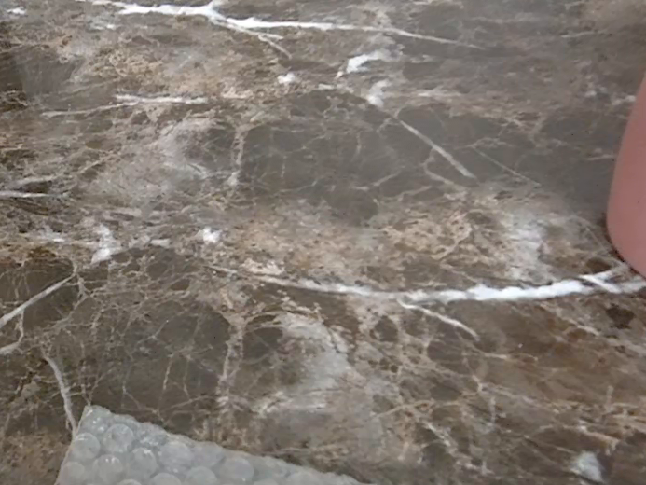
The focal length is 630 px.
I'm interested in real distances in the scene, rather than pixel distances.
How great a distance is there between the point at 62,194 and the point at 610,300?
20.6 cm

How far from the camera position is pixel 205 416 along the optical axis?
0.656ft

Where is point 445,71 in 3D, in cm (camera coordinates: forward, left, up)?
(33.1, -5.2, 7.5)

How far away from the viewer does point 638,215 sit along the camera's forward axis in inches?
9.65

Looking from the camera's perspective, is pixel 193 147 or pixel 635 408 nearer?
pixel 635 408

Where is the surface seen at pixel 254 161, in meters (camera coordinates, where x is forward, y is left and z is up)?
(0.280, 0.031, 0.033)

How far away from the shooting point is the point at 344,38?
0.345 meters

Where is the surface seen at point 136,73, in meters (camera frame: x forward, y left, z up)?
(0.319, 0.097, 0.084)

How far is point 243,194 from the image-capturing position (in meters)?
0.266

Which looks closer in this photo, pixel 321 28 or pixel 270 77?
pixel 270 77

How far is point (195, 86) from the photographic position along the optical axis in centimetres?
31.3

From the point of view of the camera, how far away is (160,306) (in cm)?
22.5

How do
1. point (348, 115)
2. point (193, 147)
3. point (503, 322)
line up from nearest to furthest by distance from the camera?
point (503, 322), point (193, 147), point (348, 115)

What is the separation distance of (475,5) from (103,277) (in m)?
0.245

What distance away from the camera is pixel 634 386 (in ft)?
0.746

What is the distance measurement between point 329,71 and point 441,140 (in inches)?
2.63

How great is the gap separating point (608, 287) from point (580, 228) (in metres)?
0.025

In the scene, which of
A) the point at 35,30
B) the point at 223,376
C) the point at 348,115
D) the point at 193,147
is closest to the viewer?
the point at 223,376

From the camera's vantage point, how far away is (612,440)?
0.214m

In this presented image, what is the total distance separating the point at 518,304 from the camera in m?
0.243

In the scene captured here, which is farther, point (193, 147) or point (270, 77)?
point (270, 77)

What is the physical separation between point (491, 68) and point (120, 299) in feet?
0.678

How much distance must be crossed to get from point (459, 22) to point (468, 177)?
11.1 cm
